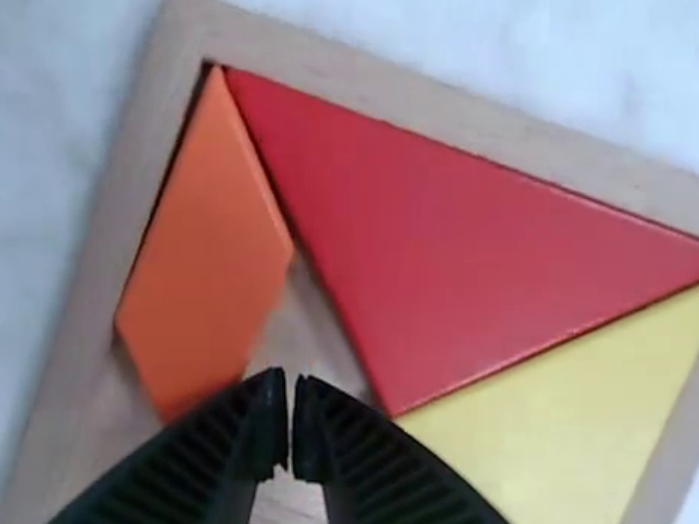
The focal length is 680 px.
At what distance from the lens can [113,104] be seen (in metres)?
0.121

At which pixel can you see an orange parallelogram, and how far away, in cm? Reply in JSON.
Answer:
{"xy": [209, 248], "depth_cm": 11.8}

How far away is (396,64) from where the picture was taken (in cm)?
11.7

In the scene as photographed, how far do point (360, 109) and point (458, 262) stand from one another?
31 mm

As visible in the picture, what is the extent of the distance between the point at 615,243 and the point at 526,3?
4.5 centimetres

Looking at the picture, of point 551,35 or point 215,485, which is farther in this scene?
point 551,35

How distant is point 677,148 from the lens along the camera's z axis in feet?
0.418

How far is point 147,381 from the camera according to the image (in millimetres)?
121

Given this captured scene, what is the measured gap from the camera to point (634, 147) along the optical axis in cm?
12.7

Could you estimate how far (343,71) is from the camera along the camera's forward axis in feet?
0.382

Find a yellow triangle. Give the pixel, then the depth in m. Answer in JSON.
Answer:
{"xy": [563, 438], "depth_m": 0.124}

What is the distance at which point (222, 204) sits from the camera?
117 mm

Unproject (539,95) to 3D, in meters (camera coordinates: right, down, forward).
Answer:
(0.034, -0.030, 0.125)

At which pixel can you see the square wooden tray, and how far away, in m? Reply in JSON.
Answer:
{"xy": [104, 308], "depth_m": 0.122}

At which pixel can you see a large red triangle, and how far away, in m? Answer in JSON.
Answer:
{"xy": [444, 258], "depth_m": 0.120}

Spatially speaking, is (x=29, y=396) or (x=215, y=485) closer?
(x=215, y=485)

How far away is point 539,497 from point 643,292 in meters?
0.042

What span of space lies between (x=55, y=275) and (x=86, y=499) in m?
0.049

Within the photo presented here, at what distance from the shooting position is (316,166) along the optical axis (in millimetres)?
117

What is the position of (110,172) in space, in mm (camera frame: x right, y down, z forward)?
(-41, -15, 118)
